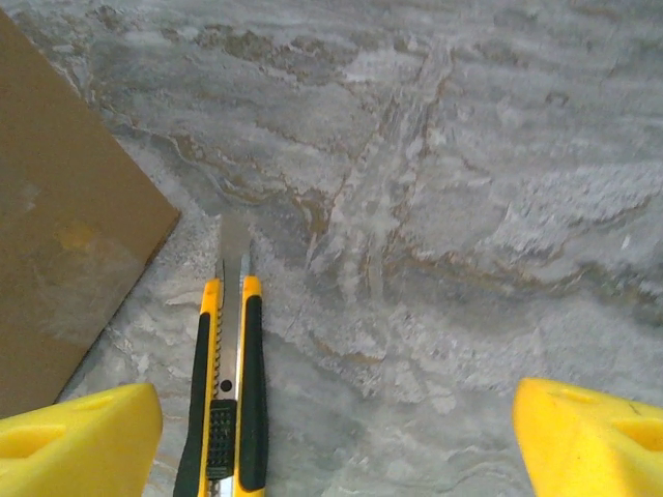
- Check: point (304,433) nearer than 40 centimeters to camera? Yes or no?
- yes
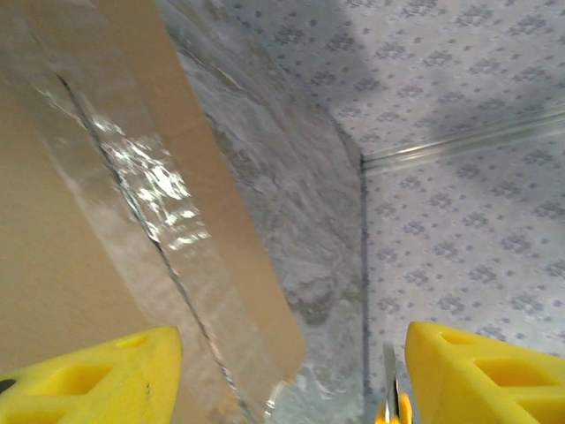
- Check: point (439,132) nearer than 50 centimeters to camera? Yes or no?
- no
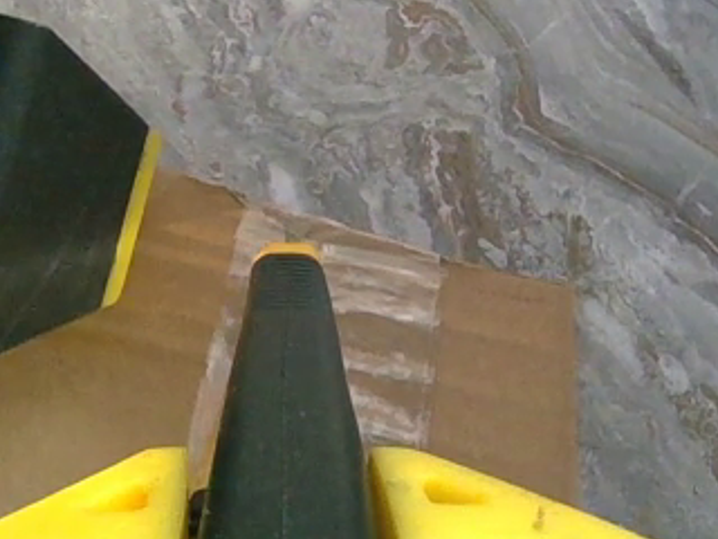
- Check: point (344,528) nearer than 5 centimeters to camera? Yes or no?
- no
